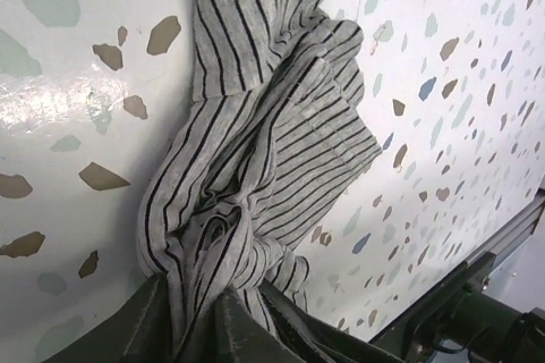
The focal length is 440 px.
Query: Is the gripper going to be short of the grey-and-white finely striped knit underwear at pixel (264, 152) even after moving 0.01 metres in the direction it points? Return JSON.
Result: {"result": true}
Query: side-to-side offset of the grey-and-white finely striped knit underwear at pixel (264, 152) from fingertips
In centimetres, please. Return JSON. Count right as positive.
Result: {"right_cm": 2.5}
